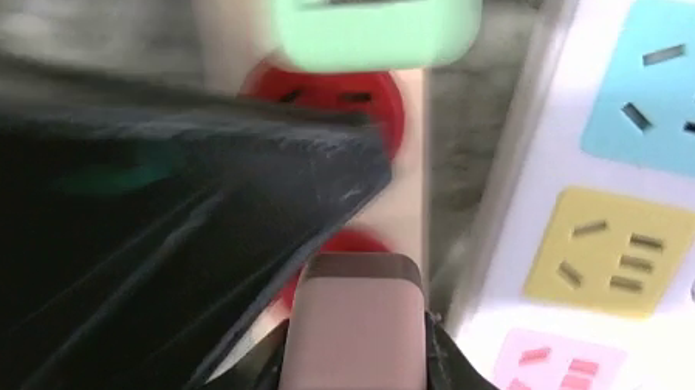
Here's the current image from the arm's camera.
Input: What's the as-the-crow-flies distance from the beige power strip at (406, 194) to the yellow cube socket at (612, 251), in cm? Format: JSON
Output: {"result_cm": 5.2}
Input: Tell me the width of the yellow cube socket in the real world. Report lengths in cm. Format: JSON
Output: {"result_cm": 3.3}
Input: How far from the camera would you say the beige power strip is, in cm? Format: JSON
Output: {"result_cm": 14.7}
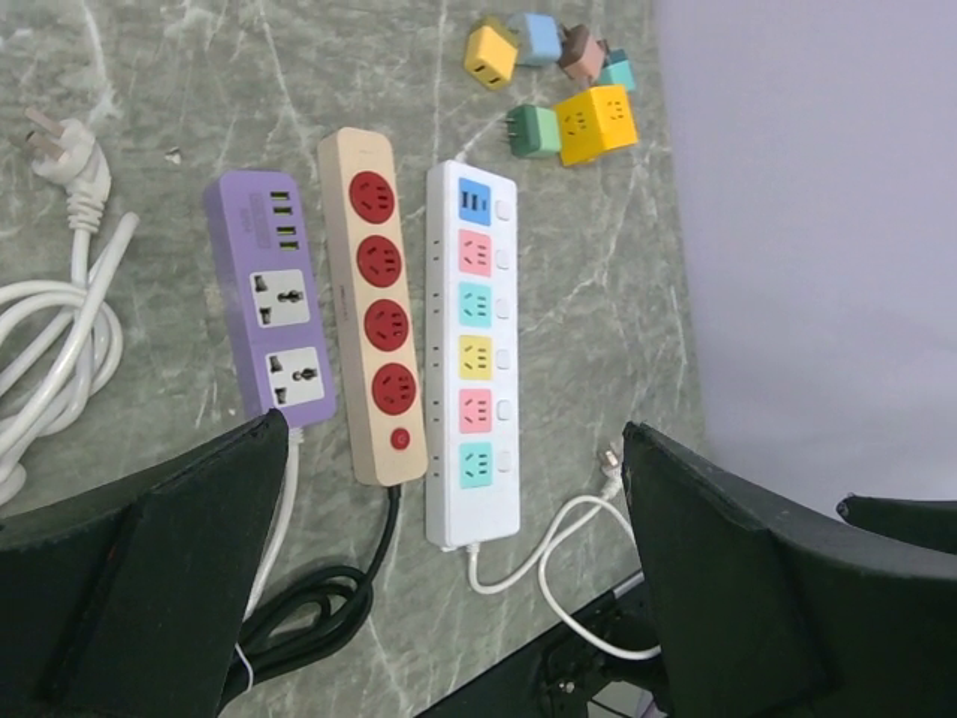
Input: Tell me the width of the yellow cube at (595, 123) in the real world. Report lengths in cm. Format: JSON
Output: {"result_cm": 7.2}
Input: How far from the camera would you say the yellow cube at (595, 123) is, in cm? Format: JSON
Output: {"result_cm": 54.8}
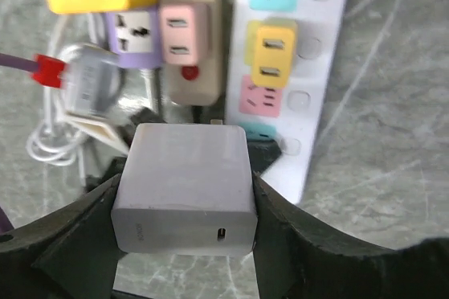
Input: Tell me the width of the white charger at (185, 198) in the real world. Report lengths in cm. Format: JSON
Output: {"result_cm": 5.4}
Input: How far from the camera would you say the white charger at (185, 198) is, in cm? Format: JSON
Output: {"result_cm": 12.1}
